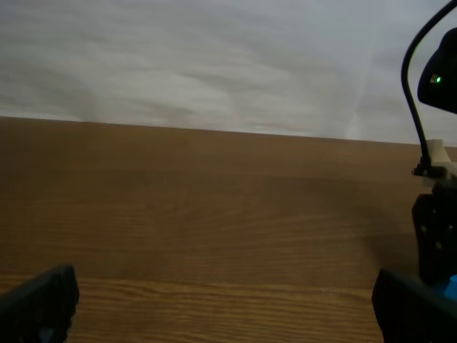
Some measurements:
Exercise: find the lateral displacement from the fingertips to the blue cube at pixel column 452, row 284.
right 21.6cm
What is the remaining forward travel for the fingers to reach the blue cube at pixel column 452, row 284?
16.2cm
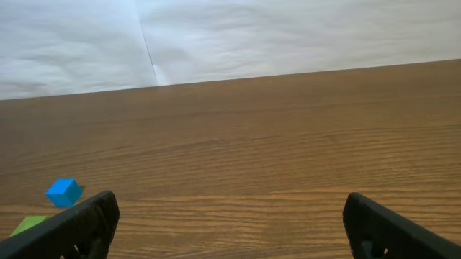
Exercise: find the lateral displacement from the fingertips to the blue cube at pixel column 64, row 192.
left 22.3cm
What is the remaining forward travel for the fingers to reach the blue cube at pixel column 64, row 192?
15.9cm
